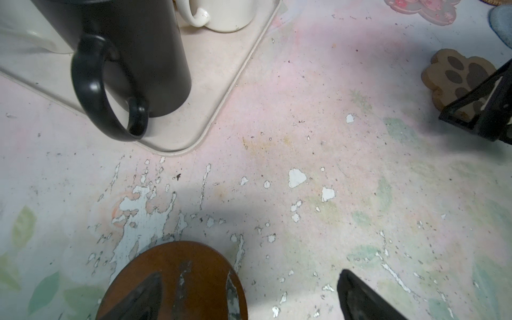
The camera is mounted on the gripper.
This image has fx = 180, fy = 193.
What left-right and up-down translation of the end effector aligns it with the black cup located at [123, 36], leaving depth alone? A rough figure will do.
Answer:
77 mm to the left and 107 mm up
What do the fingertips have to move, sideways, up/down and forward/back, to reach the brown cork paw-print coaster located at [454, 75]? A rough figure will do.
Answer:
278 mm to the right, 87 mm up and 211 mm forward
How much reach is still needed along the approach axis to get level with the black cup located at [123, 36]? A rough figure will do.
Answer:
~69 mm
